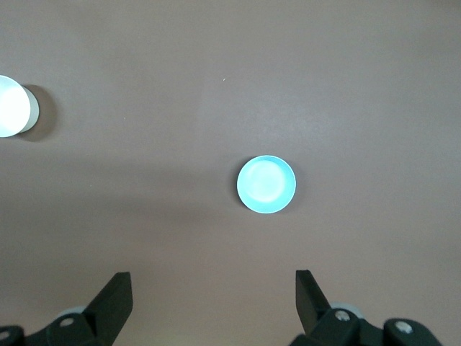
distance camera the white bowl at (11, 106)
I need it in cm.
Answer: I'd estimate 57.4 centimetres.
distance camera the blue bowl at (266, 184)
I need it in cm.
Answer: I'd estimate 60.8 centimetres.
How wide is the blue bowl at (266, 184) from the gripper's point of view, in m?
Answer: Looks like 0.124 metres.
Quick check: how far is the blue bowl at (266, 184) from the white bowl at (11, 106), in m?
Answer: About 0.561 metres, straight-line.
